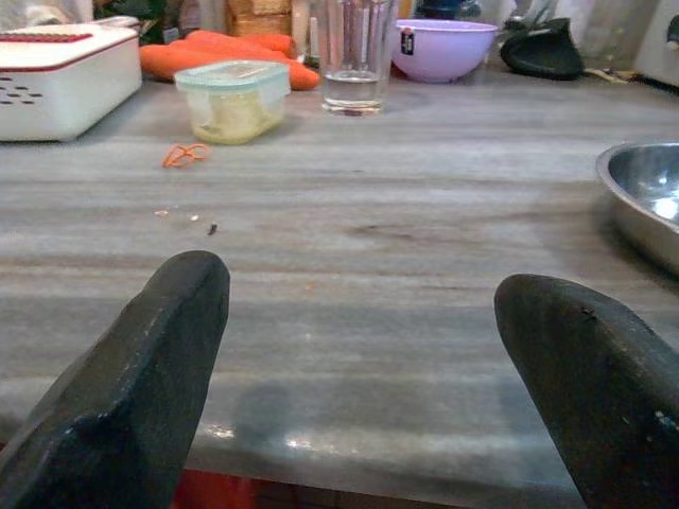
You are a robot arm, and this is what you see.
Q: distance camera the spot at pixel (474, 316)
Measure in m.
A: 0.160 m
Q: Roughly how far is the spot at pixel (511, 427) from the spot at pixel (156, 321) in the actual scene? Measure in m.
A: 0.101 m
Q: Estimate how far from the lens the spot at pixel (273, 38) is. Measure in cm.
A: 57.1 cm
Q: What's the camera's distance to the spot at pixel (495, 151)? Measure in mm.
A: 320 mm
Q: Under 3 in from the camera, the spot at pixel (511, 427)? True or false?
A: False
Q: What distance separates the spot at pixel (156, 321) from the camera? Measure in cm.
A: 6.9 cm
